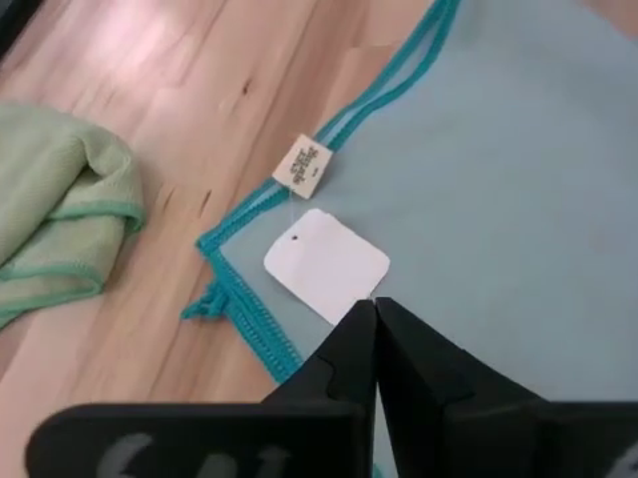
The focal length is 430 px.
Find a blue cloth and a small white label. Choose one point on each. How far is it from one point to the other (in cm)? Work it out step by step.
Blue cloth: at (542, 183), depth ≈ 16.8 cm
Small white label: at (322, 262), depth ≈ 18.6 cm
Gap across the image ≈ 9.2 cm
Depth gap = 18.6 − 16.8 = 1.8 cm
Total distance = √(gap across the image² + depth gap²) = √(9.2² + 1.8²) = 9.4 cm
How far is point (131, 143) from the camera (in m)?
0.272
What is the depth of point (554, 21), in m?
0.198
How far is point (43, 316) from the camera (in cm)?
23.5
